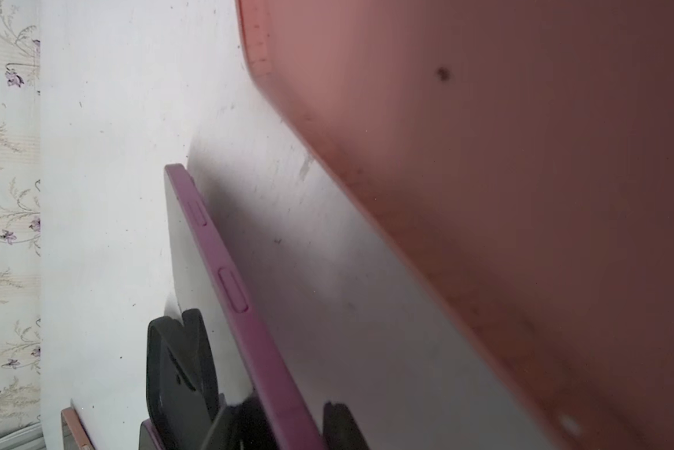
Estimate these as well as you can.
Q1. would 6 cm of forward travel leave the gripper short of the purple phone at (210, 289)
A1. no

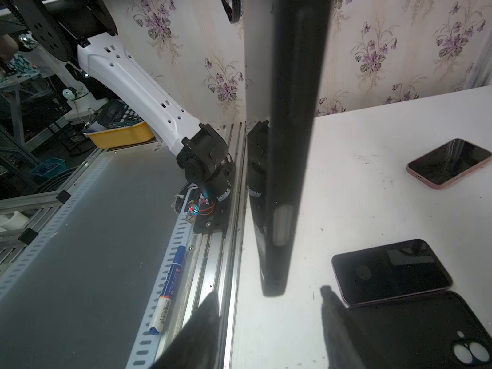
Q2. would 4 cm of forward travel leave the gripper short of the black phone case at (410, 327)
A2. yes

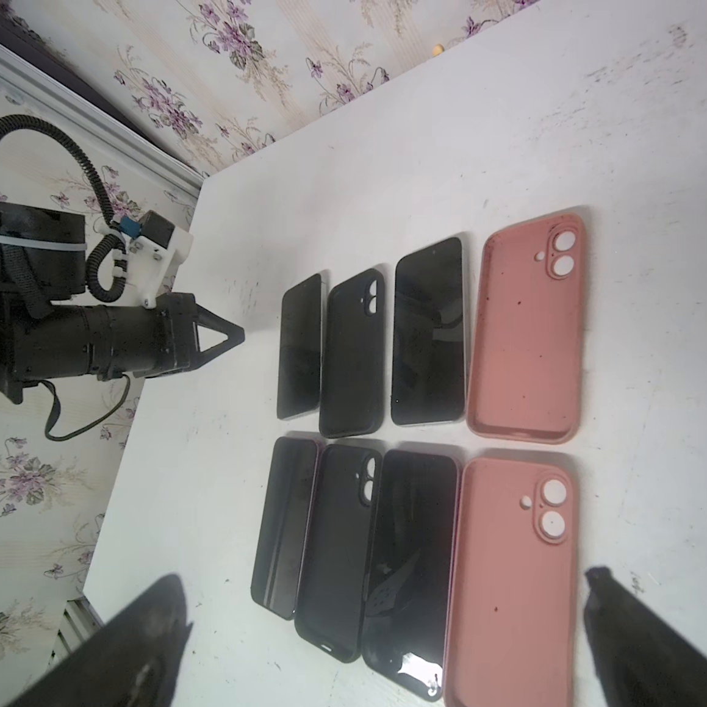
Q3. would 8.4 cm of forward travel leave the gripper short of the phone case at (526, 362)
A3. yes

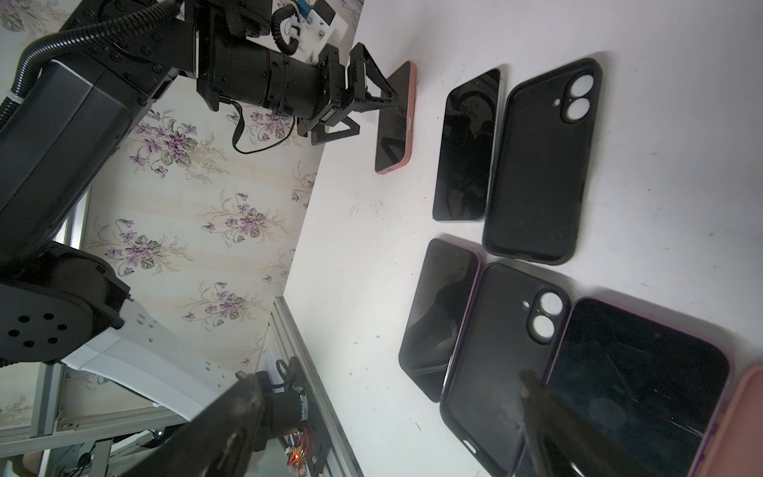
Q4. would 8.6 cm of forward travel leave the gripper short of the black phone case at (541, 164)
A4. yes

